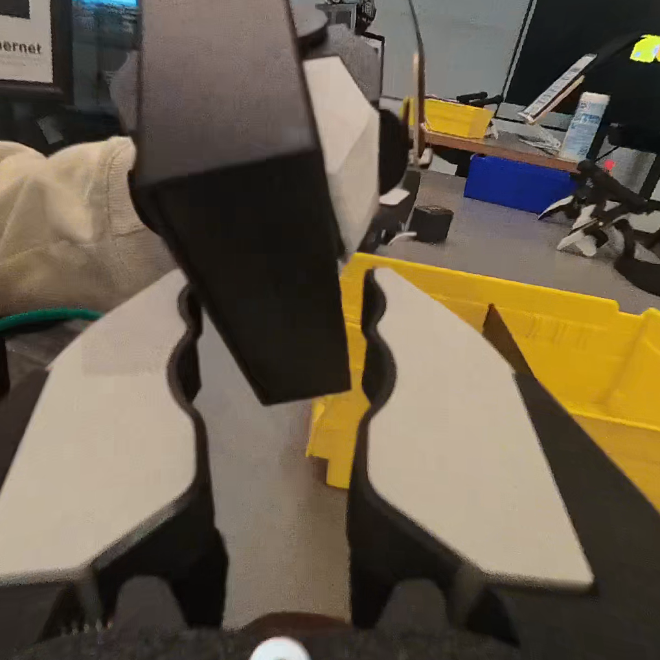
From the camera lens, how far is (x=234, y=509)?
32.3cm

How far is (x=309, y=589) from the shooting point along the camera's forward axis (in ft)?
0.94

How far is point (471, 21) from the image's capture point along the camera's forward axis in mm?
4532

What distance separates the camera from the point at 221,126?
0.07 metres

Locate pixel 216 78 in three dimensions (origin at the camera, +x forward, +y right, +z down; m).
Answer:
(0.075, -0.017, -0.038)

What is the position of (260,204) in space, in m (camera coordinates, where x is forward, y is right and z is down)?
(0.078, -0.011, -0.019)

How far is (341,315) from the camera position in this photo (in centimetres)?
11.0

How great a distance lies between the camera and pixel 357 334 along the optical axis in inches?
18.38

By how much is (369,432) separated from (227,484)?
281 millimetres

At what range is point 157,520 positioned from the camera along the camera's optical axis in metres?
0.07

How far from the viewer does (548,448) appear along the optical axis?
8.2cm

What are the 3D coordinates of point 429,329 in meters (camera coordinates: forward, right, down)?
(0.105, 0.019, 0.000)

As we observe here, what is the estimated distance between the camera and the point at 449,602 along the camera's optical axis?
0.223 ft
